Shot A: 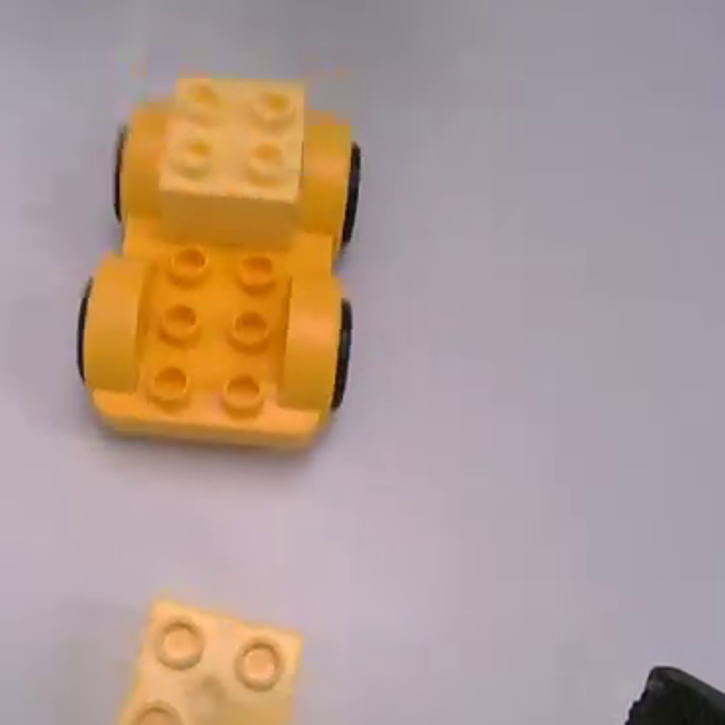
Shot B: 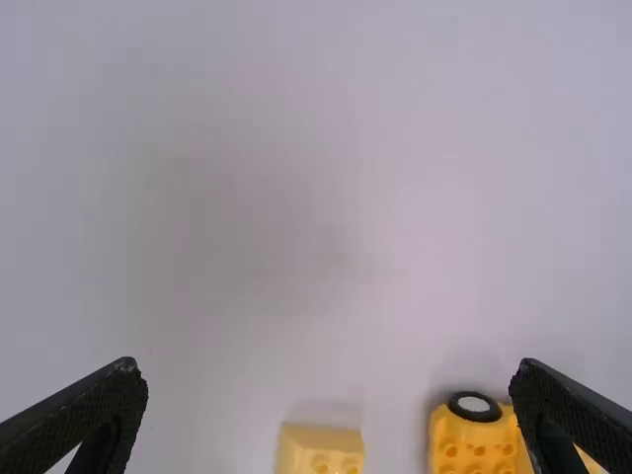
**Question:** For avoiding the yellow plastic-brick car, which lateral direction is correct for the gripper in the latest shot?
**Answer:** left

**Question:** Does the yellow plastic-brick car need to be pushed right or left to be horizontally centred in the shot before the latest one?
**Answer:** right

